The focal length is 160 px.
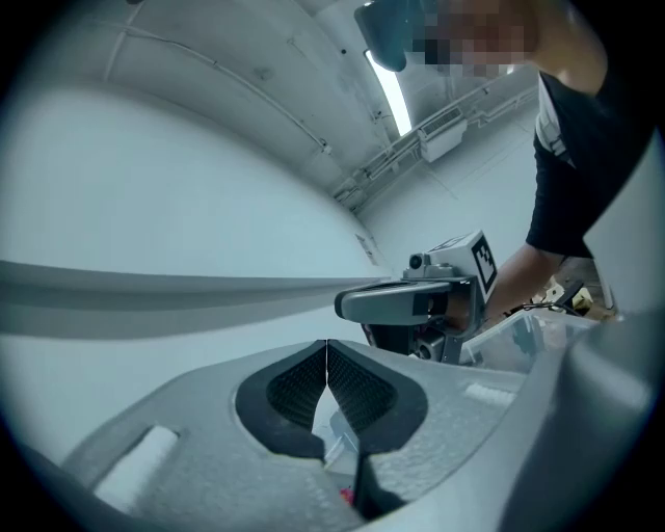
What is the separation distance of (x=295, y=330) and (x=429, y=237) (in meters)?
2.682

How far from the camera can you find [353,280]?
149.1 cm

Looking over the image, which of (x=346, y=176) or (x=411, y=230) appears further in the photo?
(x=411, y=230)

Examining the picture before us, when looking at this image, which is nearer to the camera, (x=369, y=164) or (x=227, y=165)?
(x=227, y=165)

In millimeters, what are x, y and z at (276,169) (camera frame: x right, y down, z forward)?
(-542, -974, 1434)

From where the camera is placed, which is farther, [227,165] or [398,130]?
[398,130]

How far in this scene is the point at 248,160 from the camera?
3.587 ft

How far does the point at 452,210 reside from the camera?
2.254m

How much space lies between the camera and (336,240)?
1.575 meters

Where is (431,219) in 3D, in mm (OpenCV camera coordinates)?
(1810, -794, 2459)

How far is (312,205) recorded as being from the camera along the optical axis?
1.617 metres

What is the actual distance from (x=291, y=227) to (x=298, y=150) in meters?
1.325

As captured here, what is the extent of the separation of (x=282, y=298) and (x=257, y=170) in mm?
1036

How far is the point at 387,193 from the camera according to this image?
9.618ft

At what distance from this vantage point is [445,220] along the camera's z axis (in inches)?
91.51

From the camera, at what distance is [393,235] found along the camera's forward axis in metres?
2.844

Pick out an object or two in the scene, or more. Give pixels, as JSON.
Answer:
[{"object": "long bright lamp", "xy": [393, 88]}, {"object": "ceiling", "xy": [260, 62]}]

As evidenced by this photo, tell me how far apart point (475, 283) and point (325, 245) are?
1224 mm
